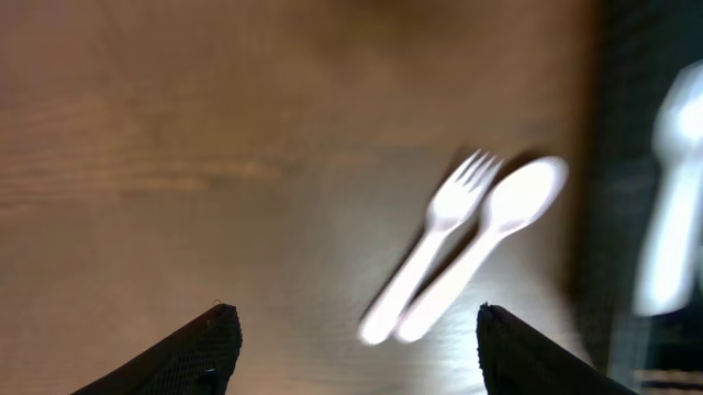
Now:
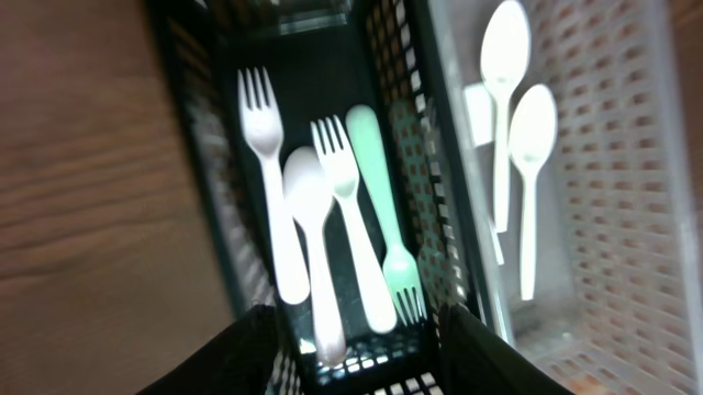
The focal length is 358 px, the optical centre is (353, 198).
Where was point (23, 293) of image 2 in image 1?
[364, 163]
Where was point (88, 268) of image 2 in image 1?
[423, 155]
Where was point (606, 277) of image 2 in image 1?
out of view
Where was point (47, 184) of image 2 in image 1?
[414, 63]
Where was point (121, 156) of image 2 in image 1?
[492, 47]
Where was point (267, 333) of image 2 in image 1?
on the gripper
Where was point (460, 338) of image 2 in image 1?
on the gripper
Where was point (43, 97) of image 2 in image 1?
out of view
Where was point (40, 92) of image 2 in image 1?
out of view
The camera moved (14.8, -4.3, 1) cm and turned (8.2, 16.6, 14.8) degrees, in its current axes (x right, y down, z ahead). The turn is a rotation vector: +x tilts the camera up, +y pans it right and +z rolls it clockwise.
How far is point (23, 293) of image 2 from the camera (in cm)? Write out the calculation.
Match in image 1: (364, 163)
Lens distortion: small
Corrected for the turn = (364, 163) rotated by (-8.2, -16.6, -14.8) degrees = (256, 226)
Parallax in x = 256 − 23 = 233 px
Pixels from centre = 256 − 353 = -97 px
Depth = (focal length × move right − pixels from centre × move ahead) ÷ parallax = (358 × 14.8 − (-97) × 1) ÷ 233 = (5298.4 − (-97)) ÷ 233 = 5395.4 ÷ 233 = 23.2 cm
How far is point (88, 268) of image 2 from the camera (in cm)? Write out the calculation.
Match in image 1: (423, 155)
Lens distortion: small
Corrected for the turn = (423, 155) rotated by (-8.2, -16.6, -14.8) degrees = (313, 204)
Parallax in x = 313 − 88 = 225 px
Pixels from centre = 313 − 353 = -40 px
Depth = (focal length × move right − pixels from centre × move ahead) ÷ parallax = (358 × 14.8 − (-40) × 1) ÷ 225 = (5298.4 − (-40)) ÷ 225 = 5338.4 ÷ 225 = 23.7 cm
